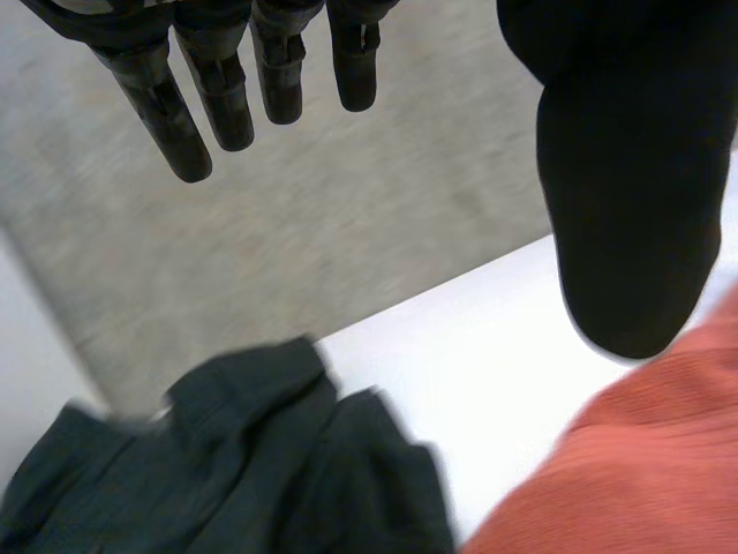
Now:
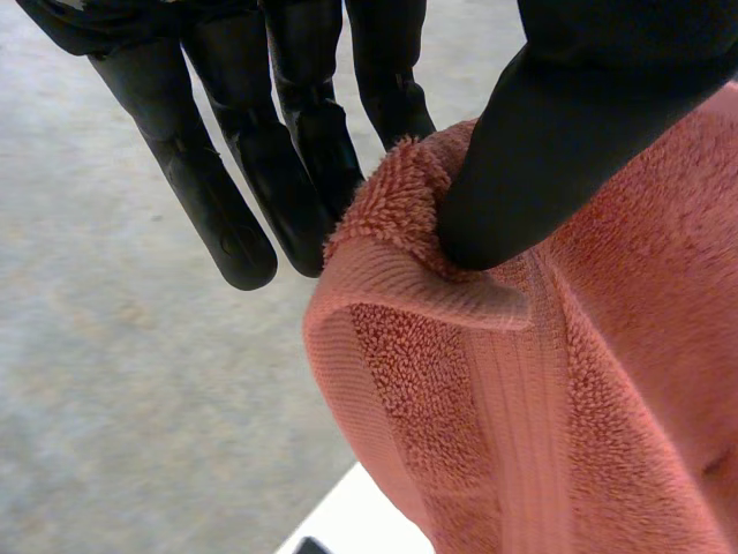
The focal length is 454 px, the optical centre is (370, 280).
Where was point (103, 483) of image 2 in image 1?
[127, 224]
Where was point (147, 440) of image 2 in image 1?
[180, 200]
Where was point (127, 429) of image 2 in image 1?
[165, 182]
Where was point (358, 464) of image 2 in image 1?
[376, 315]
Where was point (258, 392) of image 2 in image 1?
[304, 201]
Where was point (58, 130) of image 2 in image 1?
out of view
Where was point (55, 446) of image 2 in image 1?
[94, 167]
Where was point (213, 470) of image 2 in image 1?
[234, 259]
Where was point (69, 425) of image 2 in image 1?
[112, 153]
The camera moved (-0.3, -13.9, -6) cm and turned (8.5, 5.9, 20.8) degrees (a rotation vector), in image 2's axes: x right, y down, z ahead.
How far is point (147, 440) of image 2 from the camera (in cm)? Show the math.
Same point in image 1: (180, 200)
Lens distortion: small
Corrected for the turn = (180, 200) rotated by (-8.5, -5.9, -20.8) degrees = (119, 349)
Shift in y = 349 - 440 = -91 px
Pixels from centre = 349 - 280 = 69 px
Depth = (focal length × move down - pixels from centre × move ahead) / shift = (454 × (-13.9) - 69 × (-6)) / (-91) = (-6310.6 - (-414)) / (-91) = -5896.6 / (-91) = 64.8 cm
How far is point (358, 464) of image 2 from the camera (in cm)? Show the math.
Same point in image 1: (376, 315)
Lens distortion: small
Corrected for the turn = (376, 315) rotated by (-8.5, -5.9, -20.8) degrees = (354, 387)
Shift in y = 387 - 464 = -77 px
Pixels from centre = 387 - 280 = 107 px
Depth = (focal length × move down - pixels from centre × move ahead) / shift = (454 × (-13.9) - 107 × (-6)) / (-77) = (-6310.6 - (-642)) / (-77) = -5668.6 / (-77) = 73.6 cm
